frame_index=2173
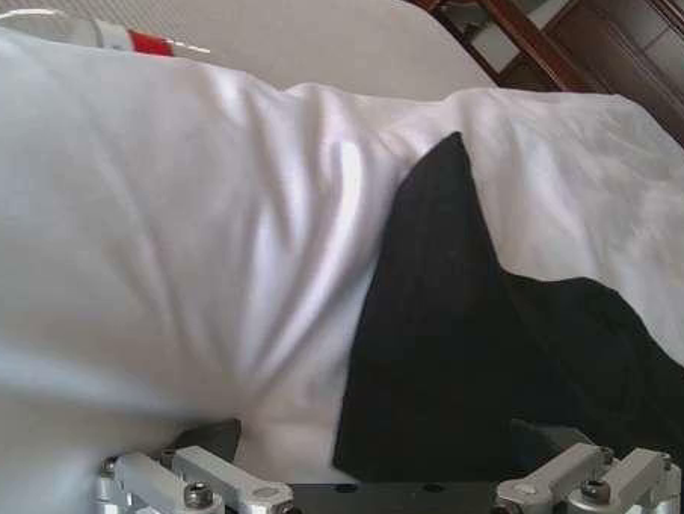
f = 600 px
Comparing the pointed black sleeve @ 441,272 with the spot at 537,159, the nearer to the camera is the pointed black sleeve @ 441,272.
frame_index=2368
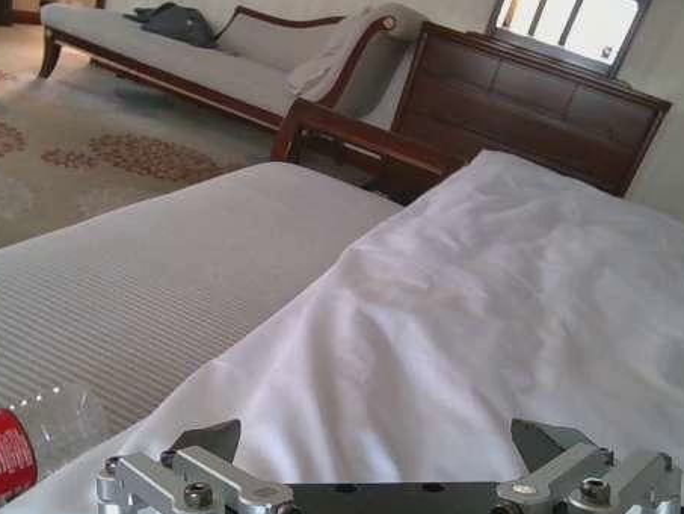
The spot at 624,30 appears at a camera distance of 117.2 in.
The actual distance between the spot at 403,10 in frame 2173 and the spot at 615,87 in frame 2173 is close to 72.3 in.
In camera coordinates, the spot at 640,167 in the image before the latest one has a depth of 35.3 in.
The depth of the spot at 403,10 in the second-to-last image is 51.5 in.
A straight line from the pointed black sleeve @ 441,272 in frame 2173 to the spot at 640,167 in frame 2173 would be 29.9 in long.
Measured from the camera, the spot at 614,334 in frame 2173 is 13.6 in away.
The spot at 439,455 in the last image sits 13.9 in from the camera.
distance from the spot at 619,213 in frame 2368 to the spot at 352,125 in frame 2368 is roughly 26.8 in
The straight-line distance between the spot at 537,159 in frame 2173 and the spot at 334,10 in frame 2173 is 25.4 in.
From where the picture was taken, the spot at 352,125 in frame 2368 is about 60.6 in away.
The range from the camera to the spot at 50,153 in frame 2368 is 90.9 in.
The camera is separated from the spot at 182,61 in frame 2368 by 118.1 in.
